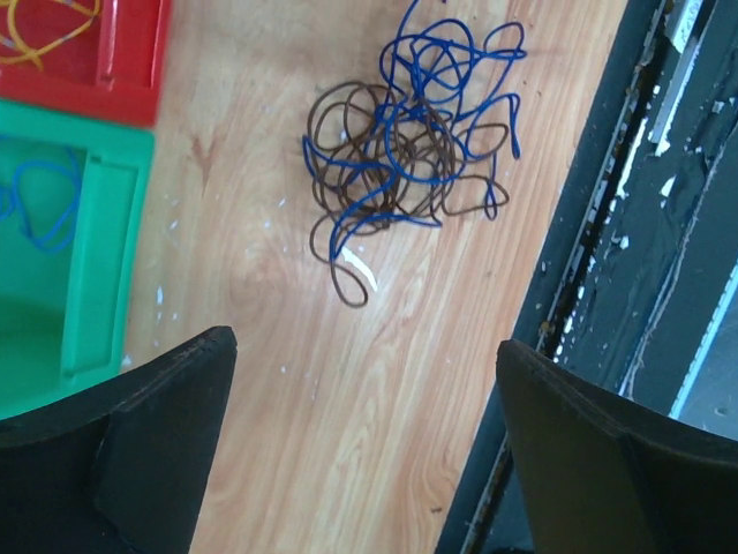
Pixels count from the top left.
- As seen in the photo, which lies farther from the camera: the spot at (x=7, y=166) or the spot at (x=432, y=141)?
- The spot at (x=432, y=141)
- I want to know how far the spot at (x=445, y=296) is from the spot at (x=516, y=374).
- 6.8 inches
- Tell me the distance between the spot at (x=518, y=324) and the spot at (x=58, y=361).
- 10.2 inches
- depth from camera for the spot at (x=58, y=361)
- 8.7 inches
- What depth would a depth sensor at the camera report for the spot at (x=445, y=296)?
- 11.8 inches
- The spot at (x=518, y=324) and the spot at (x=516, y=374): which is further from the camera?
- The spot at (x=518, y=324)
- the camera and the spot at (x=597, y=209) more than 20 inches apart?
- Nope
